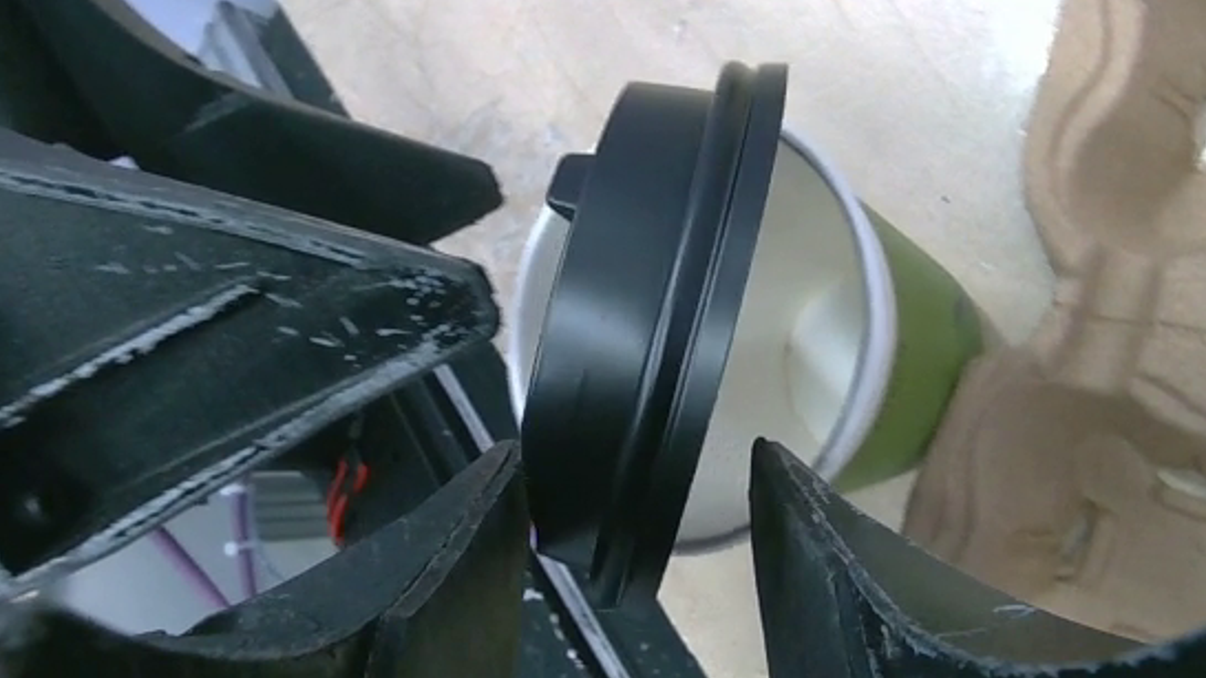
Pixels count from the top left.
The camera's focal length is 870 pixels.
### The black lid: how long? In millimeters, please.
About 77 millimetres.

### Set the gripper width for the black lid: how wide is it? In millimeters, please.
About 27 millimetres.

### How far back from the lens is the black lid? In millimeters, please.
About 125 millimetres.

